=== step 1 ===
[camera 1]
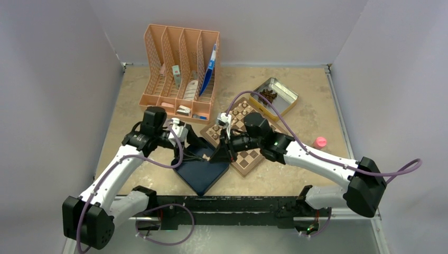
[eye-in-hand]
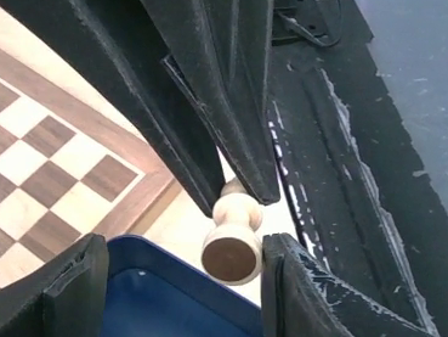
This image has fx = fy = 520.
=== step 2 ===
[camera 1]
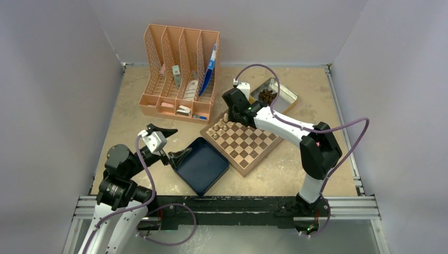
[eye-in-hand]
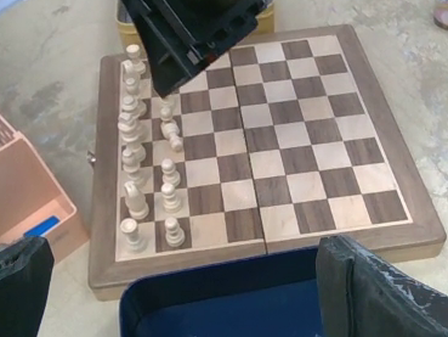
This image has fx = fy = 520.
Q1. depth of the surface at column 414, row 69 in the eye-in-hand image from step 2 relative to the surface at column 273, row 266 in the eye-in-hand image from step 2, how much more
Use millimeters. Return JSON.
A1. {"result_mm": 179}

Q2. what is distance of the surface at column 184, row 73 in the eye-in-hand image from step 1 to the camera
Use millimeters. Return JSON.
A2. {"result_mm": 138}

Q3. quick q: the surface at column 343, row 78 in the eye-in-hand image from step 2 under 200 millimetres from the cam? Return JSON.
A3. {"result": false}

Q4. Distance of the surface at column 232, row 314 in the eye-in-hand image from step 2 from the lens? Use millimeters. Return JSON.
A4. {"result_mm": 407}

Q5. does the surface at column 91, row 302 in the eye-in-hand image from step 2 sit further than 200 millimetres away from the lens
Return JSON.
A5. {"result": true}

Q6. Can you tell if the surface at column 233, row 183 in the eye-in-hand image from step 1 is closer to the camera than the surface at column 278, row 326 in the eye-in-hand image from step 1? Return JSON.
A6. {"result": false}

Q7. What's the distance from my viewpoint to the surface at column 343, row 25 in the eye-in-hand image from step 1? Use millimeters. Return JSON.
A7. {"result_mm": 501}

